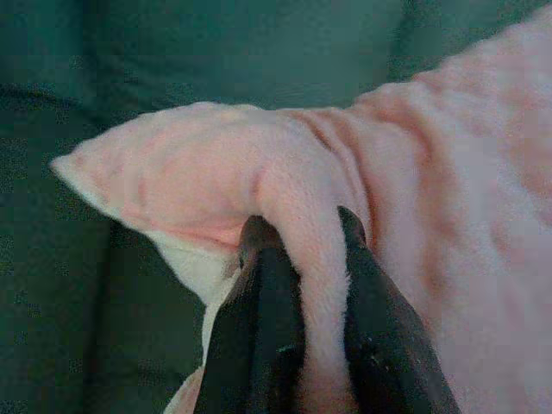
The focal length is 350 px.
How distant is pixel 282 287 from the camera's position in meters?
0.064

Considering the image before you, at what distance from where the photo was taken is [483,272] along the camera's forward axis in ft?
0.296

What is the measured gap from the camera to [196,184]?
97mm

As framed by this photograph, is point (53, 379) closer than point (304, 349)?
No

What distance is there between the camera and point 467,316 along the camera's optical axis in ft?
0.267

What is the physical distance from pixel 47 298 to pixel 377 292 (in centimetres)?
34.8

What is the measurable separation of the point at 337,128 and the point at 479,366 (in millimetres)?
83

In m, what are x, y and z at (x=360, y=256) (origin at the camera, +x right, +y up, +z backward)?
(0.016, -0.010, -0.067)

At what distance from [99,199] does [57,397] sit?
259mm

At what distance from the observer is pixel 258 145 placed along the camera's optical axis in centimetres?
8.2

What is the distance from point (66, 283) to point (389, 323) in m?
0.371

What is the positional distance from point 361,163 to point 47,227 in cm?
35.9

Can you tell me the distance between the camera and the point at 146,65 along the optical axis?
0.471m

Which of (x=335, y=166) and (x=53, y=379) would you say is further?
(x=53, y=379)

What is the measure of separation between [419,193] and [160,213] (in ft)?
0.270

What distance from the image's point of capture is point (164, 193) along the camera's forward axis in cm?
10.7

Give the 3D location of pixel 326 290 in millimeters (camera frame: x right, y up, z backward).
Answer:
(8, -15, -63)

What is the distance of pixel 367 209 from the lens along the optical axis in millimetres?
102

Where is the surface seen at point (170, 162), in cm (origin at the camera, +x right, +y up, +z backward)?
(-3.3, 1.3, -10.6)

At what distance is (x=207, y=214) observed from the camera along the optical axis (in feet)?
0.337

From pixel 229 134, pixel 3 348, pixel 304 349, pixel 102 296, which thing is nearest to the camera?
pixel 304 349

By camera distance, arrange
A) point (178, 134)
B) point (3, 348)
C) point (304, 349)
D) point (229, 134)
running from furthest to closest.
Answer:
point (3, 348)
point (178, 134)
point (229, 134)
point (304, 349)

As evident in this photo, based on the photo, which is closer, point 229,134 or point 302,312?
point 302,312
